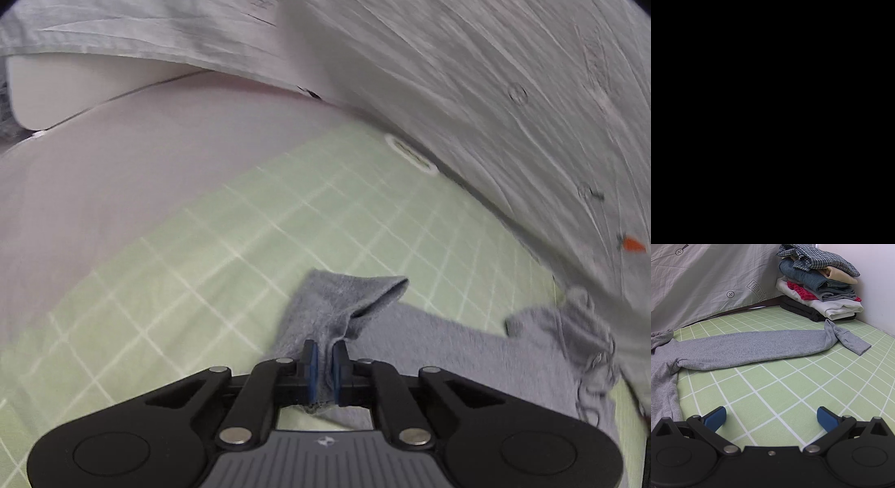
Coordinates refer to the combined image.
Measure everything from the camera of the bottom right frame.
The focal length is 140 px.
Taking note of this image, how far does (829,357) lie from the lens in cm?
25.1

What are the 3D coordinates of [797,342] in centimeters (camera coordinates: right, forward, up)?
(5.1, 29.0, 4.9)

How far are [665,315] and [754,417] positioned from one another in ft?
1.62

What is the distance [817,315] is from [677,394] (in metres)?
0.43

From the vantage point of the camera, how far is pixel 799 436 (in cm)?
12.6

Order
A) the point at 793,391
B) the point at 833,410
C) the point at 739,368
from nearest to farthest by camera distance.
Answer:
the point at 833,410 < the point at 793,391 < the point at 739,368

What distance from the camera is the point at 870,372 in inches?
8.54

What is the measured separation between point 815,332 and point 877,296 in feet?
1.33

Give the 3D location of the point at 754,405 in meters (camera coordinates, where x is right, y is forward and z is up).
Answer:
(-0.022, 0.159, -0.046)

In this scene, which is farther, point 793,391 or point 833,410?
point 793,391

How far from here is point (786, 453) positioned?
5.2cm

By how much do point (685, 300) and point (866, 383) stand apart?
1.893 feet

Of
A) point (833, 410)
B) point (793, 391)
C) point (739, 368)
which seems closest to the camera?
point (833, 410)

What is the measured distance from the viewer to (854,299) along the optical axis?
1.376ft

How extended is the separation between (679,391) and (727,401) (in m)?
0.08

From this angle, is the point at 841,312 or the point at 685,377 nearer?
the point at 685,377

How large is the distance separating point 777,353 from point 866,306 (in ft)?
1.75

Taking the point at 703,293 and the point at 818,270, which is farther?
the point at 703,293

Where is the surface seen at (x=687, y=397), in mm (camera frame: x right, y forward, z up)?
(-119, 164, -41)

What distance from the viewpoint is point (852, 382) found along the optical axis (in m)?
0.19

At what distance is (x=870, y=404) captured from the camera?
154 millimetres

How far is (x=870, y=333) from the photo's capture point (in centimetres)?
39.9

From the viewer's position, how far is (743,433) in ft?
0.42
